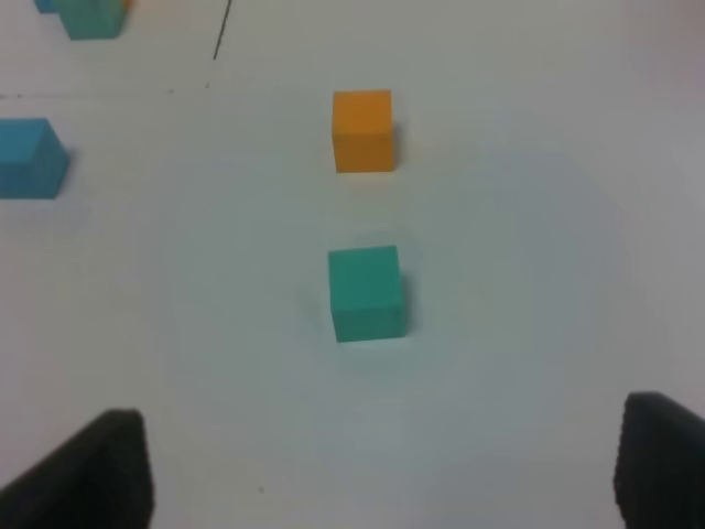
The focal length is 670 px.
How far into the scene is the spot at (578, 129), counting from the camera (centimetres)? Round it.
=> Around 49 centimetres.
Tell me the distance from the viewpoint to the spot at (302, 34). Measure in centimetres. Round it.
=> 57 centimetres, roughly.
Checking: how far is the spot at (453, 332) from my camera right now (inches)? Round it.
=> Approximately 16 inches.
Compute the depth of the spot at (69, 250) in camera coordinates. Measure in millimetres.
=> Estimated at 449 millimetres.
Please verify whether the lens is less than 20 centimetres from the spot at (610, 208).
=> no
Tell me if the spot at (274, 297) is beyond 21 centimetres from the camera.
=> yes
